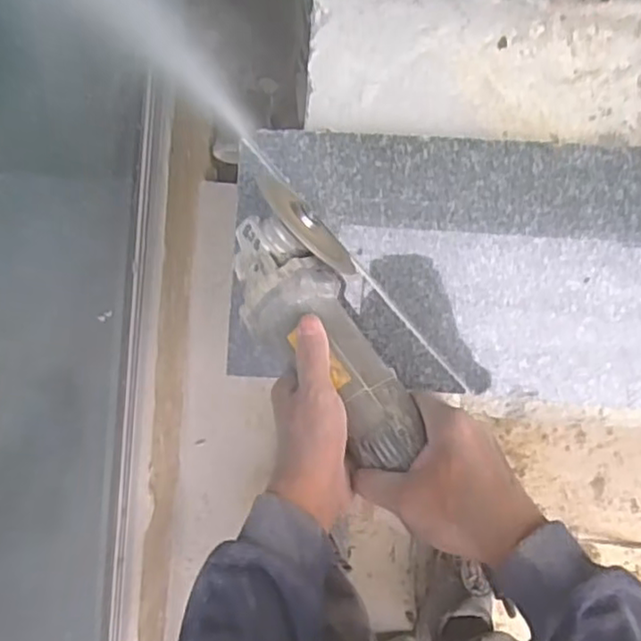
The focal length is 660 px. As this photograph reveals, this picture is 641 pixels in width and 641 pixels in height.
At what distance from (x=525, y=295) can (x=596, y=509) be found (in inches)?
28.05

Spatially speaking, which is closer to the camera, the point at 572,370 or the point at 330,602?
the point at 572,370

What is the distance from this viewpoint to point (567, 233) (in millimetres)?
533

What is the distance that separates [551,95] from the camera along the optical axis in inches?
22.27

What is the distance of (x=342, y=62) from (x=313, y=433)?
0.336 meters

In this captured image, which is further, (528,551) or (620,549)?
(620,549)

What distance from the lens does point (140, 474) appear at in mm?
948

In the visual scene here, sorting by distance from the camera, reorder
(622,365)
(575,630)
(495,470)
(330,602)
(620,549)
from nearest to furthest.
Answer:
(575,630), (495,470), (622,365), (330,602), (620,549)

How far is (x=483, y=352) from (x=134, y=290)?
529mm

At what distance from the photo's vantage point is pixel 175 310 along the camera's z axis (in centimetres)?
107.0

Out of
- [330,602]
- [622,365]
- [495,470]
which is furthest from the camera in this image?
[330,602]

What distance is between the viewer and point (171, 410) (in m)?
1.074

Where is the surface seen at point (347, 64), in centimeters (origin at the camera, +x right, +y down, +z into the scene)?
(2.4, -22.6, 58.1)

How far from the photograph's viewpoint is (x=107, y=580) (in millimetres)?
866

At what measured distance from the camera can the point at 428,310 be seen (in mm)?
548

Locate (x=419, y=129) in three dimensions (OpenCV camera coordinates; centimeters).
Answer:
(8.7, -16.8, 57.8)

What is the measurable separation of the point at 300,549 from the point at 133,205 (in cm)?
60.7

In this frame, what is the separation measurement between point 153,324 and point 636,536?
0.853m

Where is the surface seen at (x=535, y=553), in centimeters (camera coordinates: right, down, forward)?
(12.1, 13.2, 37.2)

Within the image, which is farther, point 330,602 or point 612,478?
point 612,478

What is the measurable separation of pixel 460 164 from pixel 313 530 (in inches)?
12.27

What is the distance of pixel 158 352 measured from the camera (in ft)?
3.236

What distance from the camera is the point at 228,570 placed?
0.392 metres
